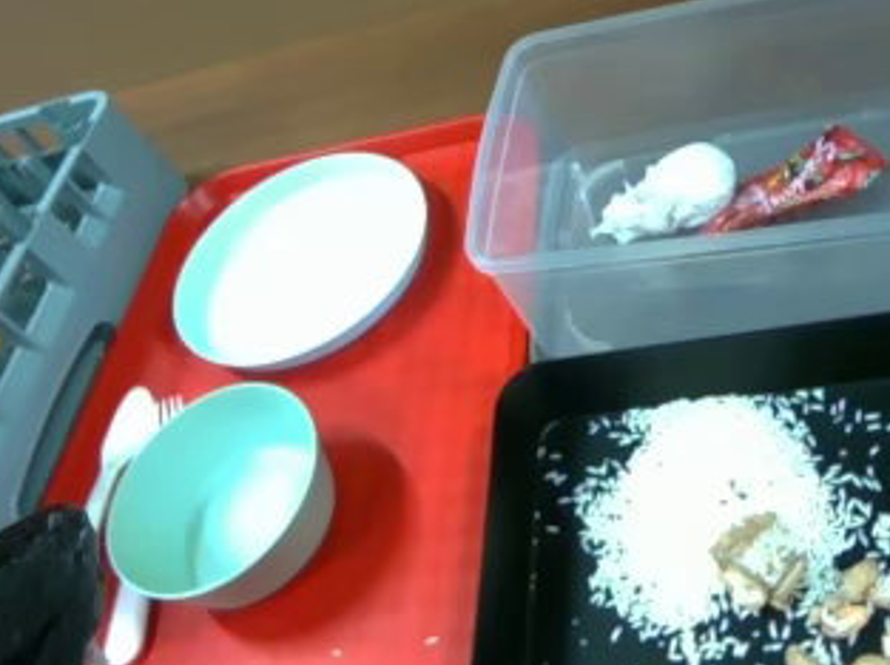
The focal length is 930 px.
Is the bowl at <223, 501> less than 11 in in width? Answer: Yes
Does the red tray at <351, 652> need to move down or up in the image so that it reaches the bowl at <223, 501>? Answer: up
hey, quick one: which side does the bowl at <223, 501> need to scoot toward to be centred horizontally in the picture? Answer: right
